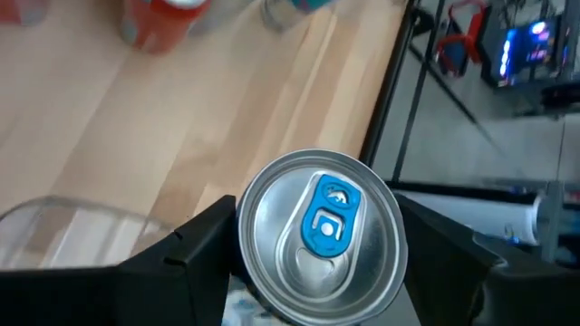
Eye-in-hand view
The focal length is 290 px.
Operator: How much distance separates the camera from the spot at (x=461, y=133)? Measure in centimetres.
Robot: Approximately 255 cm
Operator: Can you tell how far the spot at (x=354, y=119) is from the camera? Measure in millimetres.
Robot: Approximately 528 mm
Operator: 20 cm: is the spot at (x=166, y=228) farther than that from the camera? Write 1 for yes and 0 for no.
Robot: 1
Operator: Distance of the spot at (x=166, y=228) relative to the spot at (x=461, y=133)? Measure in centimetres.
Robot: Approximately 277 cm
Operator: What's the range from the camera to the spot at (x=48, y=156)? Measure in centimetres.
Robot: Approximately 28 cm
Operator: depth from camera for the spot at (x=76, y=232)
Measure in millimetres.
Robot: Approximately 297 mm
